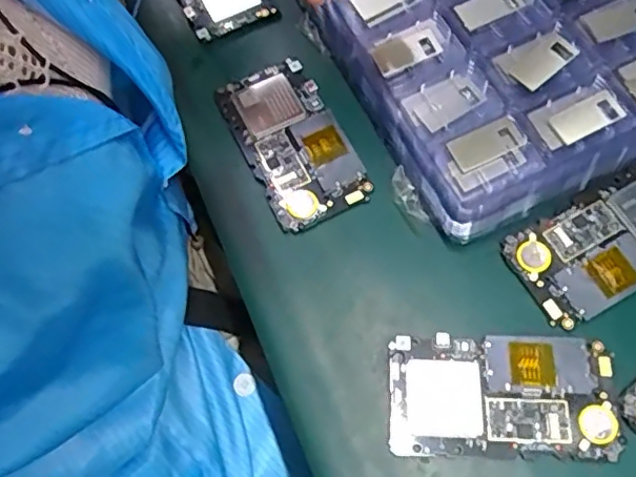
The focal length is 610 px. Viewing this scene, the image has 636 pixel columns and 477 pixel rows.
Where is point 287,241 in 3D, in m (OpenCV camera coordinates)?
(-0.020, 0.002, 0.395)

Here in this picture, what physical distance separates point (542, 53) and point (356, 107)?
0.418 ft

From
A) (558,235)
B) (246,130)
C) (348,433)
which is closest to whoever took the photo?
(348,433)

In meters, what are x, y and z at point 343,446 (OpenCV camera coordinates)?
(0.014, 0.116, 0.341)

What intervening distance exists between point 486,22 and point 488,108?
0.07 metres

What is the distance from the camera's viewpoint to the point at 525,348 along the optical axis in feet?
1.15

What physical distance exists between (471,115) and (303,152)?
0.11m

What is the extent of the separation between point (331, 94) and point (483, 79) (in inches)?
4.13

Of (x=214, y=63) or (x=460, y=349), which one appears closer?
(x=460, y=349)

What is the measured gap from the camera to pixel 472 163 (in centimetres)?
37.0

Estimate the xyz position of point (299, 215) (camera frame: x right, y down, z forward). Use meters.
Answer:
(-0.012, -0.015, 0.399)

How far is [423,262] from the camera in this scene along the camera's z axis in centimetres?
38.1

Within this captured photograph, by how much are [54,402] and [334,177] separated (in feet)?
0.70

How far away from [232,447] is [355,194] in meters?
0.23

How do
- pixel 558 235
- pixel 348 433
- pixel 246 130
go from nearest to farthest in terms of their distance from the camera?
pixel 348 433
pixel 558 235
pixel 246 130

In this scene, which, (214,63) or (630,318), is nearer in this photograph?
(630,318)

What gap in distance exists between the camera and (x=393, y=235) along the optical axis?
1.283ft

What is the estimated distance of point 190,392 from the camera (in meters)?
0.48

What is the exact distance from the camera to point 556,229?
1.245 ft

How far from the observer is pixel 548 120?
0.38 meters

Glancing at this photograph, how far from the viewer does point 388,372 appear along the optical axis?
35.4cm

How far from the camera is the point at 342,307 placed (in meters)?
0.37
